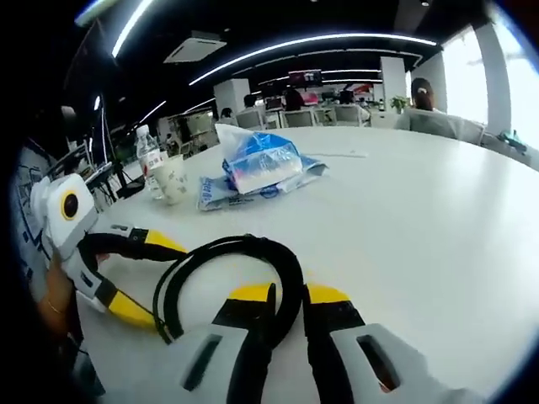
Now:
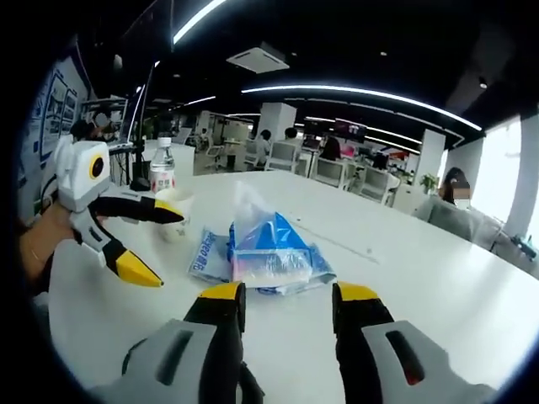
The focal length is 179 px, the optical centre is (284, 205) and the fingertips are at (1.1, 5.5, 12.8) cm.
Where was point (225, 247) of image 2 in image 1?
[223, 182]
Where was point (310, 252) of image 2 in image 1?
[294, 146]
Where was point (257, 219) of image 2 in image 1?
[239, 138]
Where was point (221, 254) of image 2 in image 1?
[222, 188]
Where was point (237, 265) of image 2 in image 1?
[236, 173]
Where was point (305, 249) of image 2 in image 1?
[288, 143]
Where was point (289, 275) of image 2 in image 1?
[282, 168]
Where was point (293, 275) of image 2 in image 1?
[286, 167]
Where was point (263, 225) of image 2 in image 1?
[247, 140]
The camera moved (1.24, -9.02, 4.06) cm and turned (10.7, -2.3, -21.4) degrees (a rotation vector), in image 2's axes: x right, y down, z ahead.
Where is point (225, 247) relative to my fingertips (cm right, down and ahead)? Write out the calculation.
In image 1: (223, 182)
Lens distortion: too large to triangulate
Depth by eye ≈ 29.0 cm
Right of the camera ≈ -10.3 cm
Down from the camera ≈ 7.2 cm
Offset = (right, down, depth) - fingertips = (-10.3, 7.2, 29.0) - (1.1, 5.5, 12.8) = (-11.4, 1.7, 16.2) cm
Between the fingers? no
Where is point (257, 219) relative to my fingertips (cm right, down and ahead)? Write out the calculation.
In image 1: (239, 138)
Lens distortion: too large to triangulate
Depth by eye ≈ 24.6 cm
Right of the camera = (x - centre x) · depth / focal length = (257 - 284) · 24.6 / 179 = -3.7 cm
Down from the camera = (y - centre y) · depth / focal length = (219 - 205) · 24.6 / 179 = 1.9 cm
Offset = (right, down, depth) - fingertips = (-3.7, 1.9, 24.6) - (1.1, 5.5, 12.8) = (-4.8, -3.6, 11.8) cm
Between the fingers? no
